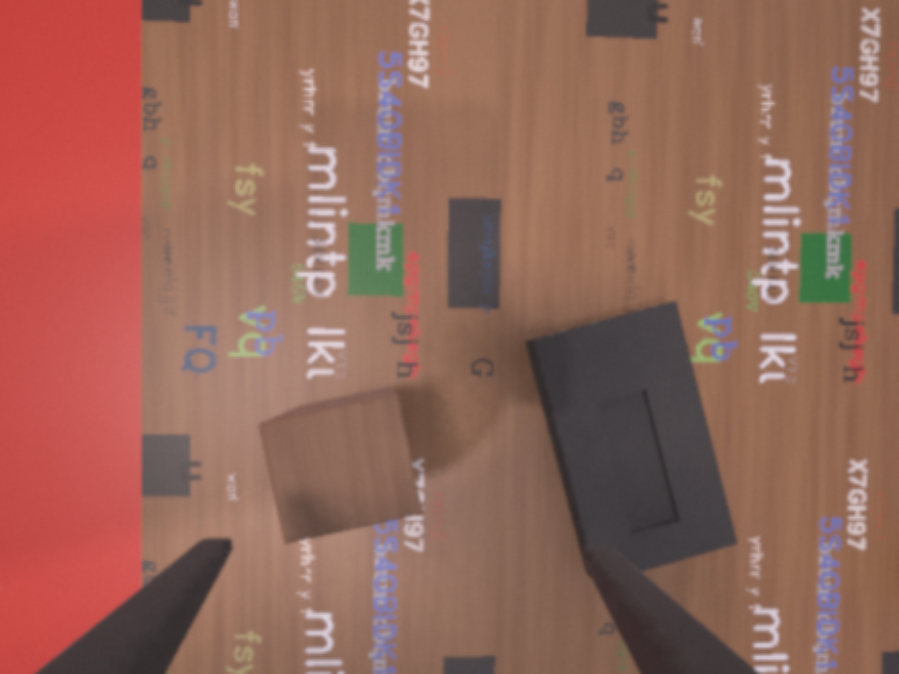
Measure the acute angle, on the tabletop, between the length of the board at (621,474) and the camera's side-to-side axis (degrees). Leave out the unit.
75
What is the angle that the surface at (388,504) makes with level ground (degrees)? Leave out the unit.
0
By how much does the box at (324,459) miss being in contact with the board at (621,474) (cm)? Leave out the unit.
6.2
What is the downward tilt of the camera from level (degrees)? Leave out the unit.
82
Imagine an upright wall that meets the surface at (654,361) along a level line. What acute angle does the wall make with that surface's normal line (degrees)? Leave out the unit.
0
